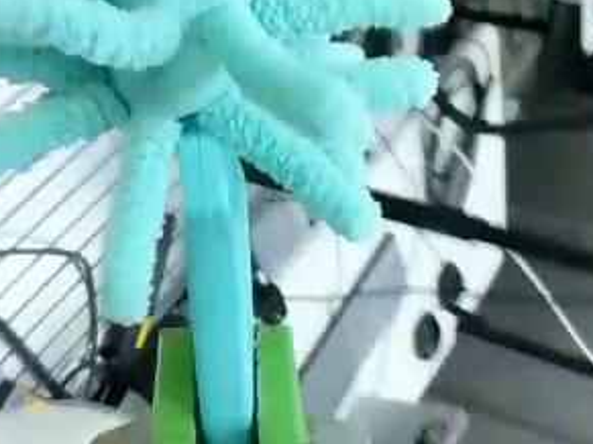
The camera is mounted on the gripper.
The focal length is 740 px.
- foreground pick, pixel (428, 235) vs pixel (100, 147): Pixel (100, 147)
- distance from camera to pixel (320, 357): 98.2 cm
- pixel (481, 143) distance from lens: 122.3 cm
